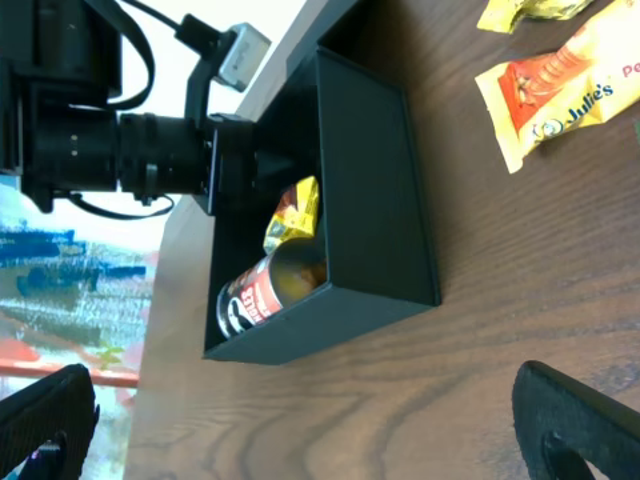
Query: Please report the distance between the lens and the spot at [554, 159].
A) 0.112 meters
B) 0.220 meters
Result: B
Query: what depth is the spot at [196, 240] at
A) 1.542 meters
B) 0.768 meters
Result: B
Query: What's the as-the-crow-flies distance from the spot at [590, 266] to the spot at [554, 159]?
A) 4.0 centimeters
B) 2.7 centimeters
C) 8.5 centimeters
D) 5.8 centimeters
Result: D
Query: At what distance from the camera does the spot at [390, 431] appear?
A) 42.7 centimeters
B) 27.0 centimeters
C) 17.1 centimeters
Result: B
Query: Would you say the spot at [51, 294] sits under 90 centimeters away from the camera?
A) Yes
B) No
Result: B
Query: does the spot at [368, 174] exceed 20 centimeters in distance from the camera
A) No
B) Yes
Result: B
